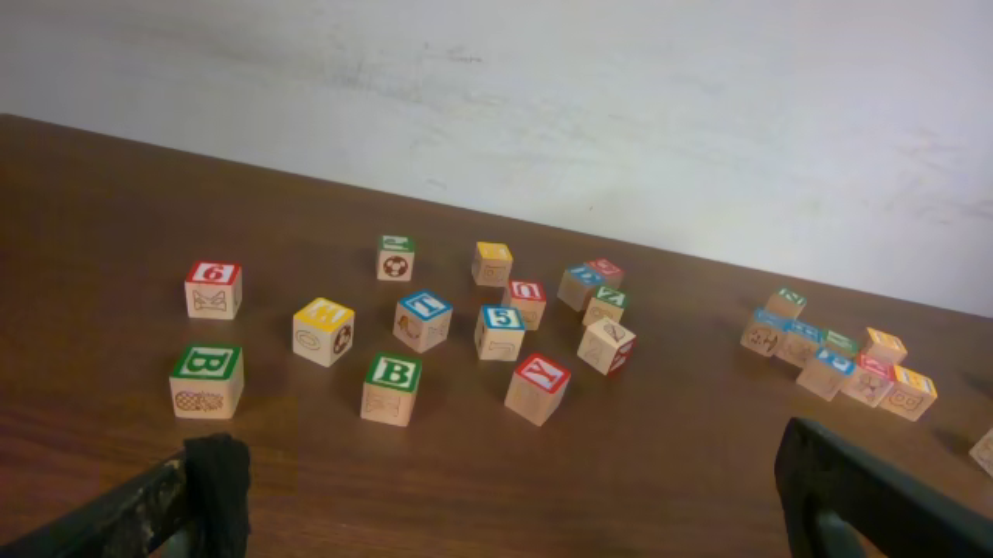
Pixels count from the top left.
fingertips—the yellow block at [321, 315] distance (cm)?
27.3 centimeters.

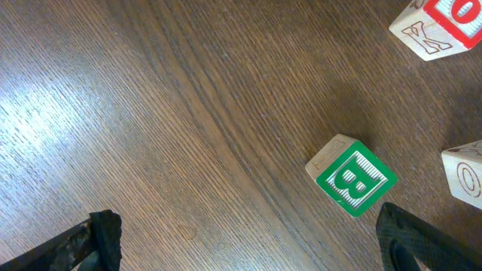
fingertips—the cube at [461, 157] distance (cm)?
12.6 centimeters.

